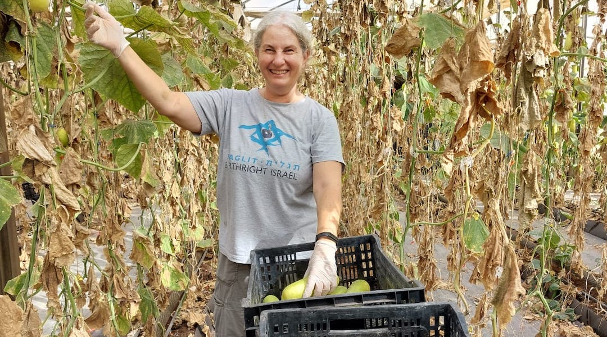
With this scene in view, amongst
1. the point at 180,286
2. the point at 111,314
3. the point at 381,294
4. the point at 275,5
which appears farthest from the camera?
the point at 275,5

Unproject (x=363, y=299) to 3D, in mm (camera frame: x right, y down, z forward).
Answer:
(126, 275, 982)

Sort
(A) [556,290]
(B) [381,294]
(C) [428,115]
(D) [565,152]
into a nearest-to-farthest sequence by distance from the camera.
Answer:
(B) [381,294]
(C) [428,115]
(A) [556,290]
(D) [565,152]

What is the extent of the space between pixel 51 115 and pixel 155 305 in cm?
98

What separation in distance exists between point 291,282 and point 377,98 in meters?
0.84

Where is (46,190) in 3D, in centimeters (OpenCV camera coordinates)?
(-38, 3, 70)

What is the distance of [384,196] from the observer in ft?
5.80

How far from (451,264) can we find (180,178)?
1258 mm

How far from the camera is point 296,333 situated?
0.94 metres

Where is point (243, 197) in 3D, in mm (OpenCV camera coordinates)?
(-180, 89, 1400)

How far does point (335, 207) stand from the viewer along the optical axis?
1288 mm

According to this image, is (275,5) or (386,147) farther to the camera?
(275,5)

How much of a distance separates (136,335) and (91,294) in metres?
1.01

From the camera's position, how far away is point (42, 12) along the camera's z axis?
848 mm

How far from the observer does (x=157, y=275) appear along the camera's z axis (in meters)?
1.56

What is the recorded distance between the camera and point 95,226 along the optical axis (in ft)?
12.7

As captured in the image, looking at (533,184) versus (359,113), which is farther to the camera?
(359,113)

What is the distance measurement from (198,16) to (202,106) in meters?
0.28

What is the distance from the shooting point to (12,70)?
3.11 meters

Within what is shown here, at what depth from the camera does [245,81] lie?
376cm

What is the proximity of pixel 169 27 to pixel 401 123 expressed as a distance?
110cm

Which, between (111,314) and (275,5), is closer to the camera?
(111,314)

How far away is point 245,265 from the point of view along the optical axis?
1423mm
